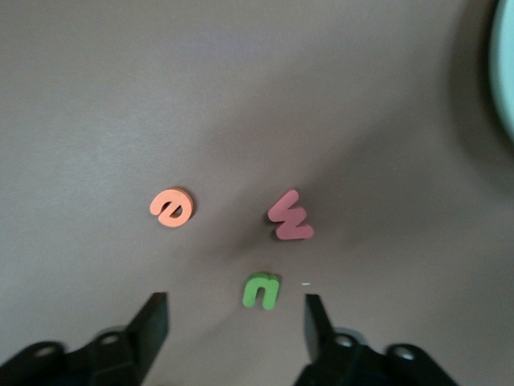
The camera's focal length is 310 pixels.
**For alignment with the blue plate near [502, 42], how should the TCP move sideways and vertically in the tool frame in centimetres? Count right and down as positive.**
+15.7, -14.7

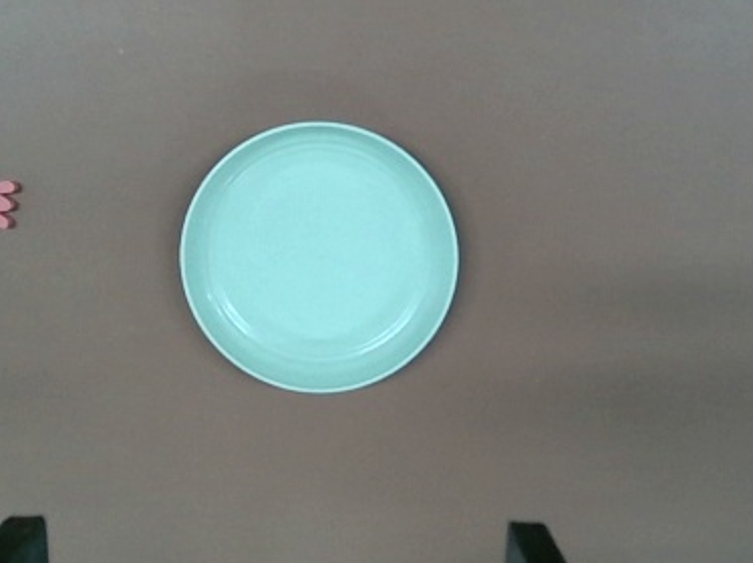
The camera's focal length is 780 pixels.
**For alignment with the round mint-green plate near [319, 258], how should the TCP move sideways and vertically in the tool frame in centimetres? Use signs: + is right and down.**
+0.3, -1.0

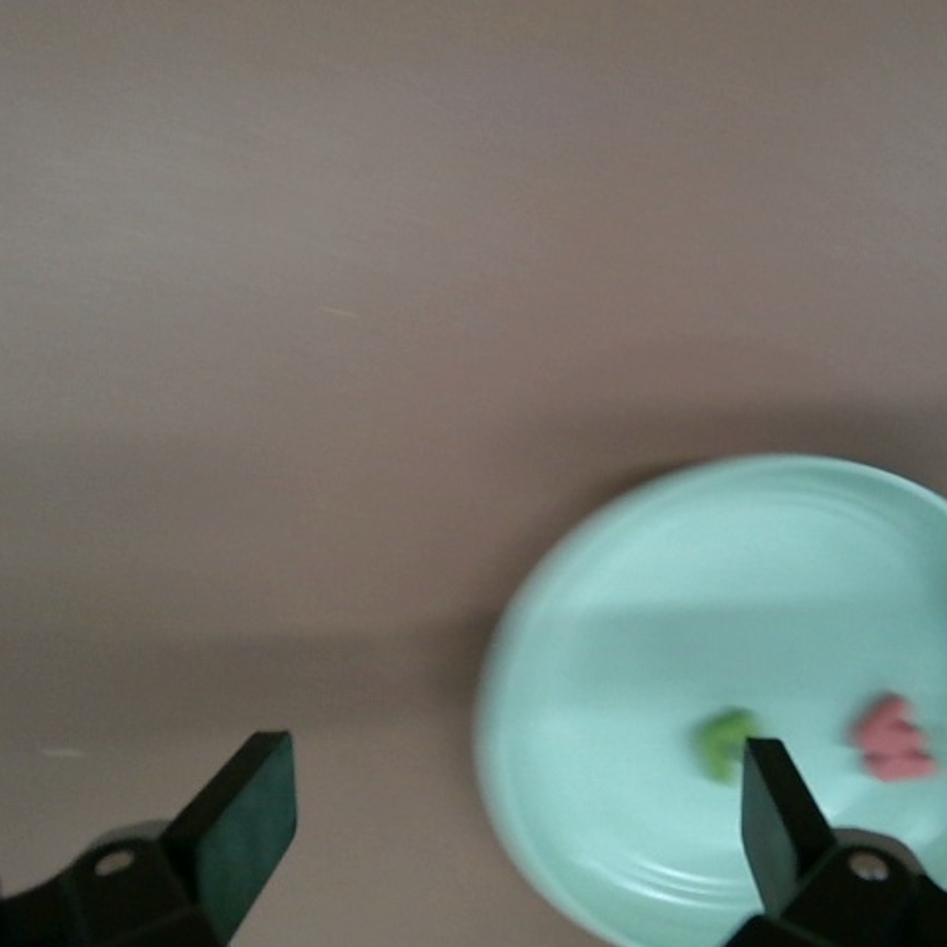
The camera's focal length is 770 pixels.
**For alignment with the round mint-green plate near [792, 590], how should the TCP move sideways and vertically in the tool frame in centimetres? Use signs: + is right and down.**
+9.0, -0.6

